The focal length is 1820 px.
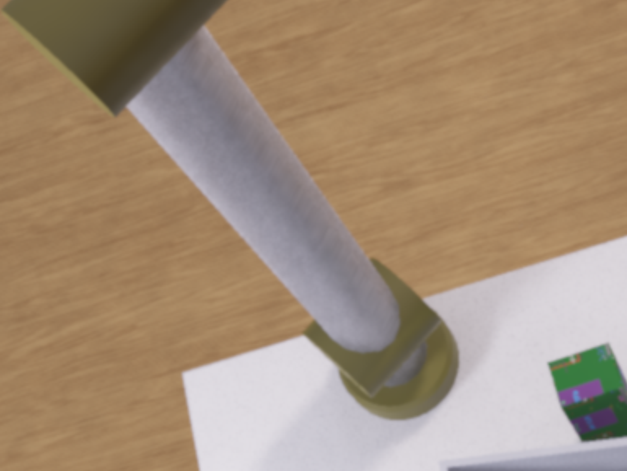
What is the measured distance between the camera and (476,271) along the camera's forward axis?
7.724 feet

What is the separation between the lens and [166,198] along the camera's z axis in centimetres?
252.9

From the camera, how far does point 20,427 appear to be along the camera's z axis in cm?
246.7

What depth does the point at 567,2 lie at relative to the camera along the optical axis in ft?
8.061

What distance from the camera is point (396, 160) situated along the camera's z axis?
2.446m
